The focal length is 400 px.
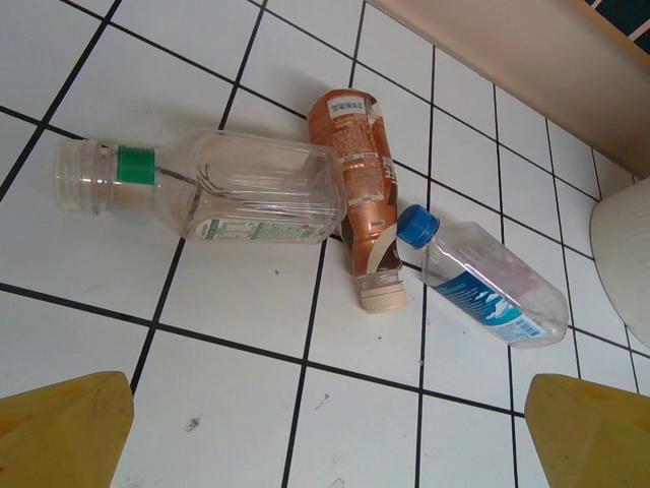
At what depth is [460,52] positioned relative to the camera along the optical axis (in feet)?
1.678

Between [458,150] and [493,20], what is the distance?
0.189m

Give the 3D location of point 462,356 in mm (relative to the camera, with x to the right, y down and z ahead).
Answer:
(118, 93, 337)

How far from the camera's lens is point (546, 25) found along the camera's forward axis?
0.482 m

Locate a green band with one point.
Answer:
(136, 165)

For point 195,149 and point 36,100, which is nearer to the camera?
point 195,149

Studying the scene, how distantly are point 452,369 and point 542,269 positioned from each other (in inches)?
7.20

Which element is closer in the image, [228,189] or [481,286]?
[228,189]

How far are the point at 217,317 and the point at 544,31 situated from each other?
20.24 inches

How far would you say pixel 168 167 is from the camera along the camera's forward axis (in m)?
0.222

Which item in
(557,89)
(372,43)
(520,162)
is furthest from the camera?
(557,89)

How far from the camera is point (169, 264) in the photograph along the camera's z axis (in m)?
0.252

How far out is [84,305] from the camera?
223mm

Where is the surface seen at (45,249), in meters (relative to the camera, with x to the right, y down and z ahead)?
(-0.156, 0.002, 0.223)

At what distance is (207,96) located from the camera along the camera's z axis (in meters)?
0.308

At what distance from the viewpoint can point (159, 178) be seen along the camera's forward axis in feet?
0.721

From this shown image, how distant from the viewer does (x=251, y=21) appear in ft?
1.167

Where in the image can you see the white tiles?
(91, 254)

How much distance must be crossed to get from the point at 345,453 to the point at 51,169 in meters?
0.256
